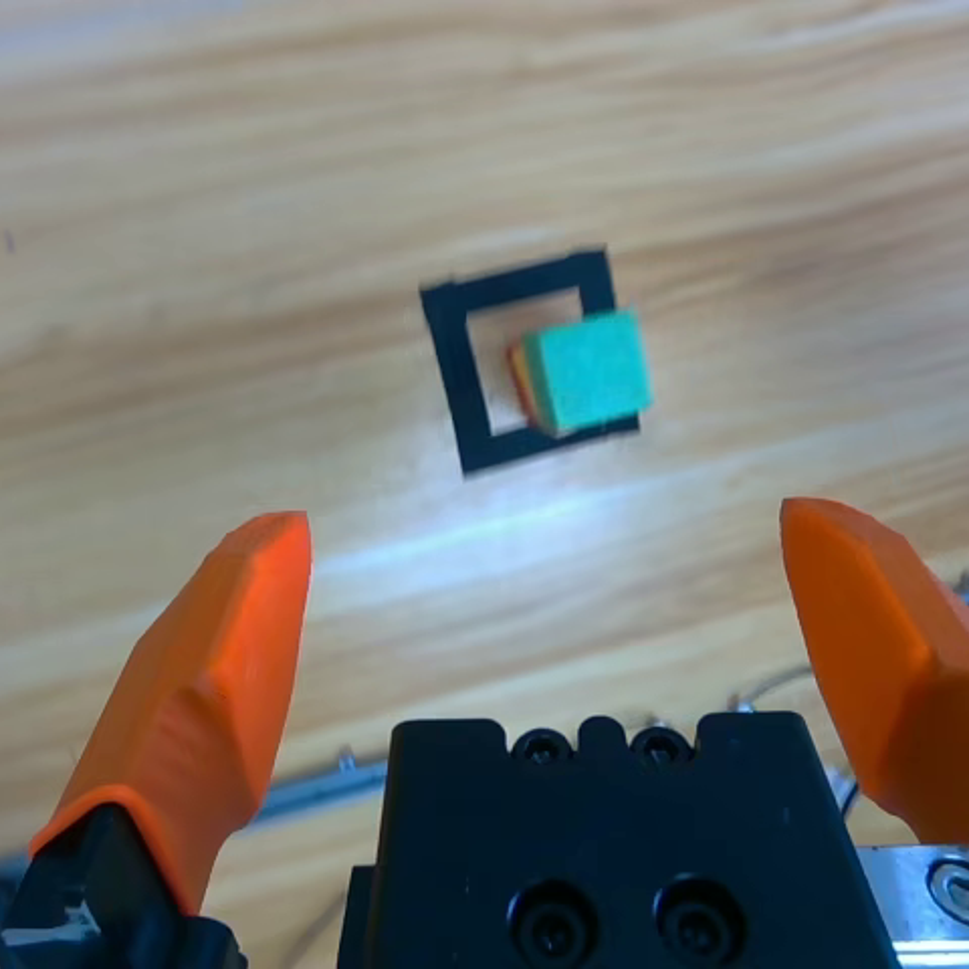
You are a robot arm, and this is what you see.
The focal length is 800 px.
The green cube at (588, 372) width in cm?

The breadth of the green cube at (588, 372) is about 5.2 cm.

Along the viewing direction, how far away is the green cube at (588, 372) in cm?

The green cube at (588, 372) sits 35.1 cm from the camera.

